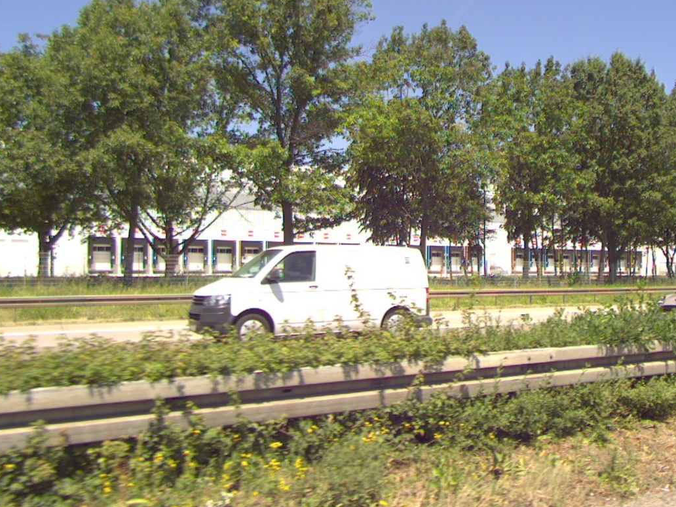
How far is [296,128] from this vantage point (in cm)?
4018

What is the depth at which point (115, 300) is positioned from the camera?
24600 millimetres

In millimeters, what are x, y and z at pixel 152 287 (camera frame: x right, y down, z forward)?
(-7278, 1279, 26613)

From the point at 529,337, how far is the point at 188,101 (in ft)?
107

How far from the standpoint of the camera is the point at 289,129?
136ft

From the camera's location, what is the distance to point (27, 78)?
3422 cm

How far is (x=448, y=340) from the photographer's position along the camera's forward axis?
4.54 m

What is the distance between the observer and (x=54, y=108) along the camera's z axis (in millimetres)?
31522

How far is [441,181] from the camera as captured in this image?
52621mm

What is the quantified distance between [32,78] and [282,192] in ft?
44.2

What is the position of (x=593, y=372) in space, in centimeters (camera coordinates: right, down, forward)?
(203, 91, 496)

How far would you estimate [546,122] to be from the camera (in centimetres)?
4819

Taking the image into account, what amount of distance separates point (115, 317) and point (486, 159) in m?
26.5

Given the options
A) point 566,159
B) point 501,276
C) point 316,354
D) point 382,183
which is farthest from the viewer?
point 382,183

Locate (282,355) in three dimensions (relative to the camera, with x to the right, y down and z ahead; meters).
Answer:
(-0.33, 0.60, 4.02)

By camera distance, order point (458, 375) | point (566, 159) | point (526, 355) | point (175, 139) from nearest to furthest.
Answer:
point (458, 375) → point (526, 355) → point (175, 139) → point (566, 159)

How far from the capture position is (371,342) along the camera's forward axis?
431 centimetres

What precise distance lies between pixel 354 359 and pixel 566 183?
4586 centimetres

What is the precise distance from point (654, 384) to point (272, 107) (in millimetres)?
38205

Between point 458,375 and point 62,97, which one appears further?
point 62,97

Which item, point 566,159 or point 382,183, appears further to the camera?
point 382,183

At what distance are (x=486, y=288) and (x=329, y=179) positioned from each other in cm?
2363

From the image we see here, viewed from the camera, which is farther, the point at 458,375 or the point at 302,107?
the point at 302,107
